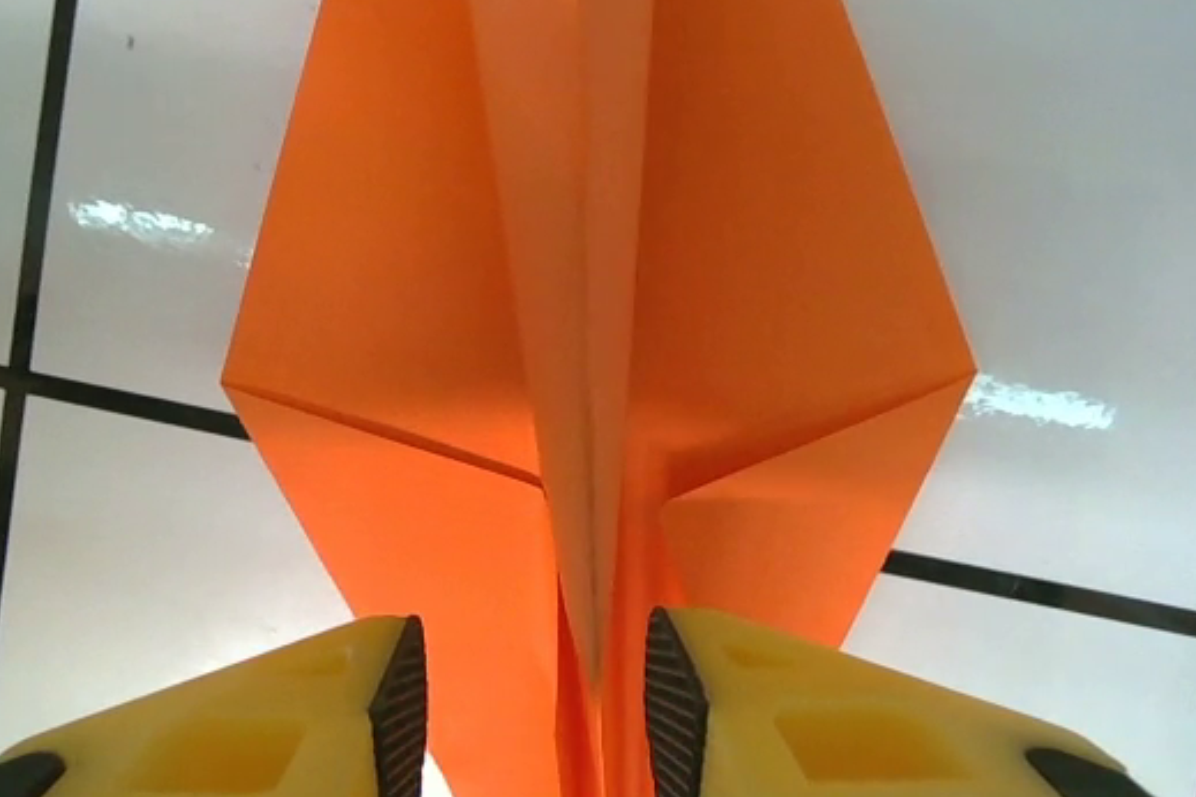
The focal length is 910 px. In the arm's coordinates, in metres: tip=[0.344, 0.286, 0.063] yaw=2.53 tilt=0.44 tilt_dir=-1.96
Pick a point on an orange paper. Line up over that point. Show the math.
Orange paper: pixel (600, 346)
Spot straight below the gripper: (556, 570)
Error right in the picture ≈ 0.006 m
Error up in the picture ≈ 0.030 m
Picture right, in the arm's axes = (cos(yaw), sin(yaw)) = (cos(2.53), sin(2.53)) = (-0.819, 0.574)
Picture up, in the arm's axes = (-sin(yaw), cos(yaw)) = (-0.574, -0.819)
Move = error right × picture right + error up × picture up = 0.006 × (-0.819, 0.574) + 0.030 × (-0.574, -0.819) = (-0.022, -0.021) m
New position = tip + move = (0.344, 0.286) + (-0.022, -0.021) = (0.322, 0.265) m
Distance to move = √((-0.022)² + (-0.021)²) = 0.030 m
Lined up before the move (within 0.02 m)? 0.030 ≥ 0.02, so no
